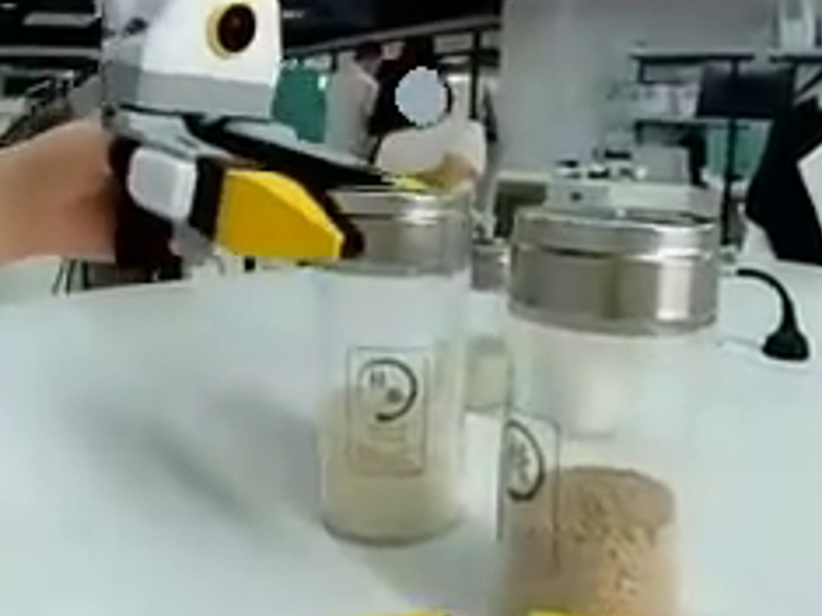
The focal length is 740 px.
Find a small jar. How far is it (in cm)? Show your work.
Location: (613, 292)
Edge pixels: (509, 415), (684, 426)
Size in pixels = √((684 - 509)² + (426 - 415)²) = 175 px
True size ≈ 4.3 cm
Depth = focal length · true size / size in pixels = 740 · 4.3 / 175 = 18.2 cm
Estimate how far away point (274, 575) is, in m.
0.22
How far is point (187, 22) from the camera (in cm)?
27.9
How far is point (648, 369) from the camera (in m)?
0.17
